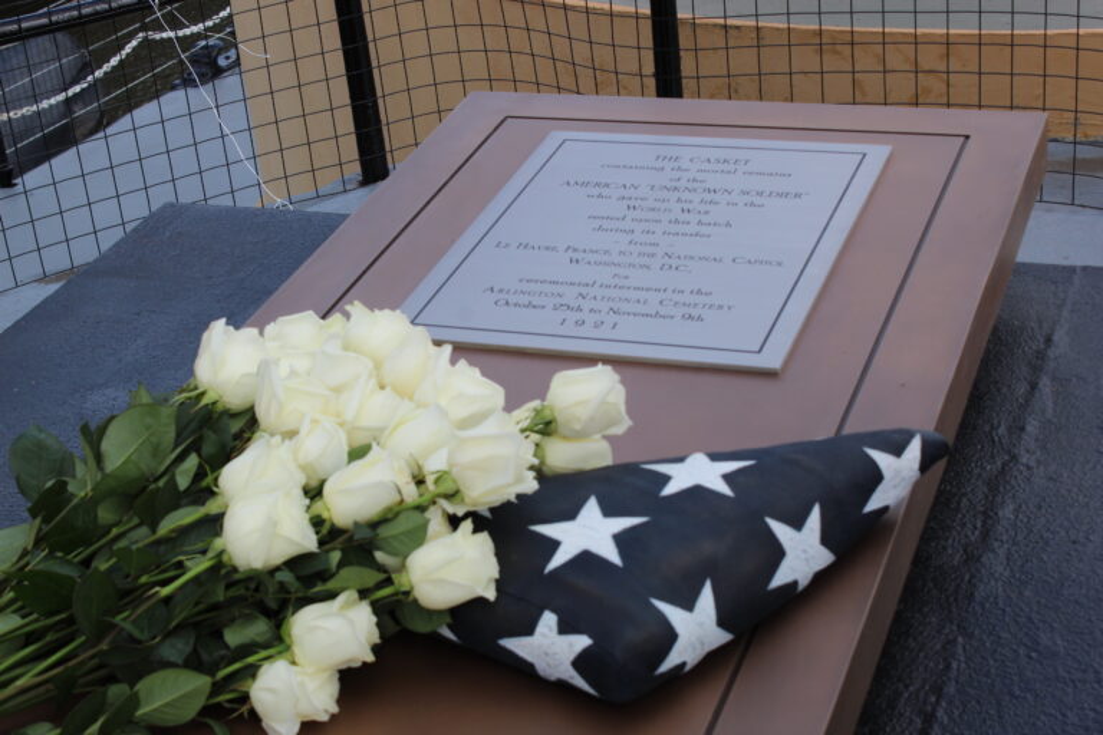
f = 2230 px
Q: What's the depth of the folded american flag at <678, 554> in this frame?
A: Estimated at 155.8 cm.
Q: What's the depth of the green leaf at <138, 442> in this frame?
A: Estimated at 152.3 cm.
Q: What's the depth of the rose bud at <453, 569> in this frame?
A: Estimated at 145.6 cm.
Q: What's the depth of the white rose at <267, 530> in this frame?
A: Estimated at 140.0 cm.
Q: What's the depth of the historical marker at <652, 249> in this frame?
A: Estimated at 224.2 cm.
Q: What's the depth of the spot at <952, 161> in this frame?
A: Estimated at 235.5 cm.
